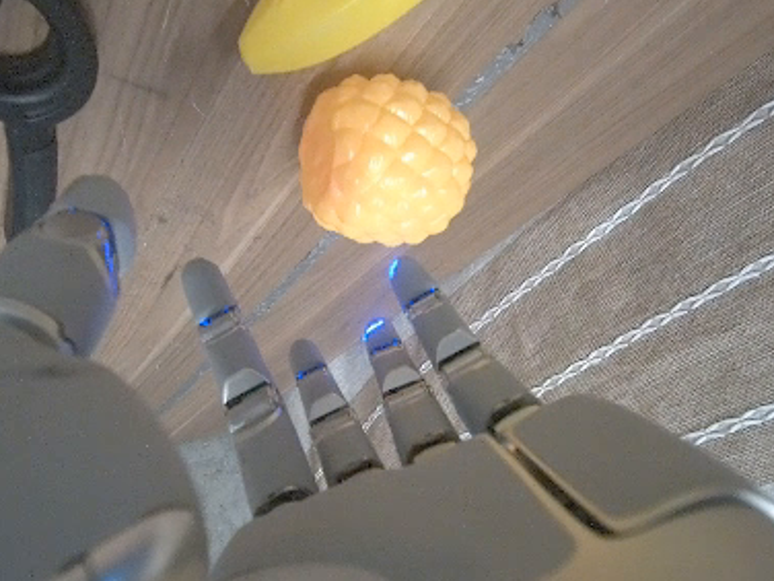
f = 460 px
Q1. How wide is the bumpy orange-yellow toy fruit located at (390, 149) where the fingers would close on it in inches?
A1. 3.7 in.

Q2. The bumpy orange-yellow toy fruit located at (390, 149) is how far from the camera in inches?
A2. 9.0 in.

